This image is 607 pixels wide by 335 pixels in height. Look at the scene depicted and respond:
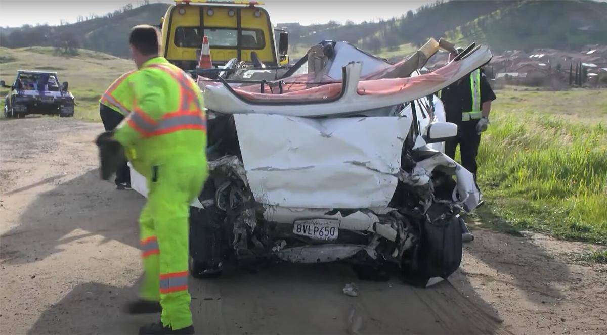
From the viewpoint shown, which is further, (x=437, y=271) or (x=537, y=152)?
(x=537, y=152)

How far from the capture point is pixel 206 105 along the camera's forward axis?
470 cm

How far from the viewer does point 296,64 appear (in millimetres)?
6797

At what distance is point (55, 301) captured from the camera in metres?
4.52

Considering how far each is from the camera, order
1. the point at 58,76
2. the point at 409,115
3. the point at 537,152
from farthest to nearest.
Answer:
the point at 58,76 > the point at 537,152 > the point at 409,115

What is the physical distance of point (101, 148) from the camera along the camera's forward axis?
12.8ft

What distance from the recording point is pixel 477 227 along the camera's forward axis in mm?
7203

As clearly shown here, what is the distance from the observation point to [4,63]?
6234 centimetres

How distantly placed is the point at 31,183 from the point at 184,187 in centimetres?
613

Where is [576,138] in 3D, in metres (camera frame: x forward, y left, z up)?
(11.26, -4.83, 0.51)

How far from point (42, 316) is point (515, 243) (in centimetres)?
451

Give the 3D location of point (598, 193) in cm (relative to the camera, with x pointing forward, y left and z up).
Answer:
(775, -359, -32)

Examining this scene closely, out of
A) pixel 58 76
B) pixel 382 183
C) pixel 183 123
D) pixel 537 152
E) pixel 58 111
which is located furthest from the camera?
pixel 58 76

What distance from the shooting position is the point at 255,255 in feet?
15.5

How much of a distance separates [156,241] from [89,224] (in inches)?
122

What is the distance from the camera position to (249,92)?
16.8 feet

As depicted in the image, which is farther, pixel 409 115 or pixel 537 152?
pixel 537 152

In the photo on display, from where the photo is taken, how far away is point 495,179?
945cm

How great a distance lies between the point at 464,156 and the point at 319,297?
4.24 m

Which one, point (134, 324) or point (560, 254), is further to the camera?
point (560, 254)

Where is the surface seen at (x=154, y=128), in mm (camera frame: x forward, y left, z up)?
(3734, 873, 228)

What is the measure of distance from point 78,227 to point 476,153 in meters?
4.97

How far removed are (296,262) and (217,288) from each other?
65 cm
